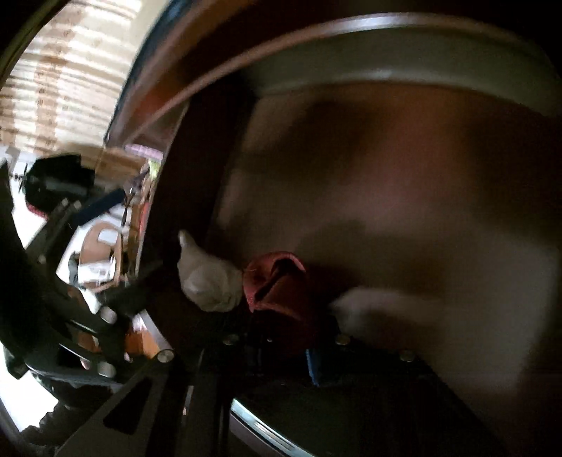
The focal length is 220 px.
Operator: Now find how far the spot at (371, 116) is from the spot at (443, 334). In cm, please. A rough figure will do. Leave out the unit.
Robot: 15
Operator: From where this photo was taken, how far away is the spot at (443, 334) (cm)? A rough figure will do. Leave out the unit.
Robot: 9
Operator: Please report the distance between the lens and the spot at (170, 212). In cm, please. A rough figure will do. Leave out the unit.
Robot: 19
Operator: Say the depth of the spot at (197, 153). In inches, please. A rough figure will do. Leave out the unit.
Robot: 7
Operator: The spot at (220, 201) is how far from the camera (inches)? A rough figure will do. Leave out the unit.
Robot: 8
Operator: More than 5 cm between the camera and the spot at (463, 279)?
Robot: Yes.
